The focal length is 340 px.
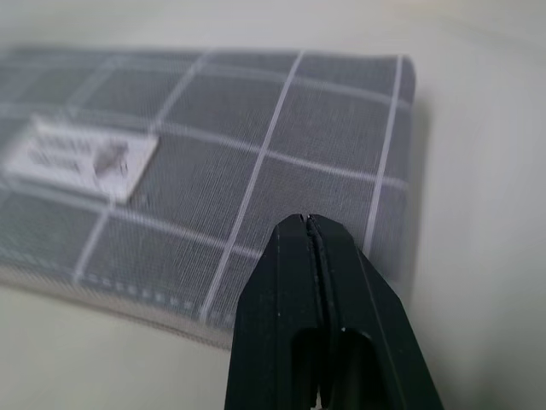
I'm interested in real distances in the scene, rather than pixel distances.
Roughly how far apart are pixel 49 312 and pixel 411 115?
5.77 inches

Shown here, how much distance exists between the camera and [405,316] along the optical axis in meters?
0.061

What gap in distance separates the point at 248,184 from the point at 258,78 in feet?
0.175

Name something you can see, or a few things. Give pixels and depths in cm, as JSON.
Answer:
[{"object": "pouch label", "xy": [88, 156], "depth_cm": 12.0}]

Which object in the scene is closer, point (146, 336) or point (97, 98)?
point (146, 336)

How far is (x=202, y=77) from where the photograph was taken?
0.141 m

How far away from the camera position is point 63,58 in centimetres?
15.7

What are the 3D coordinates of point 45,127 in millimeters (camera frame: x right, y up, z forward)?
(-87, 30, 130)

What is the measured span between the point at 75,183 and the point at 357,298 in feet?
0.329

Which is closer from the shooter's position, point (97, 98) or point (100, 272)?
point (100, 272)

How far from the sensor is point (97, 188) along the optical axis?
11.2cm

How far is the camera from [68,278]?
9.8 cm

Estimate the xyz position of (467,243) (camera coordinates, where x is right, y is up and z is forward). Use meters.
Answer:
(0.067, -0.013, 0.112)

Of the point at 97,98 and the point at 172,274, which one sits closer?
the point at 172,274

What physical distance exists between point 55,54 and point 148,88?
0.062 metres

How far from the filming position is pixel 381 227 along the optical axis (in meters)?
0.103

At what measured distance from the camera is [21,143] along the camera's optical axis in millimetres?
126

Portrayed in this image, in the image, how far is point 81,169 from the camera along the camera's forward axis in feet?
0.382
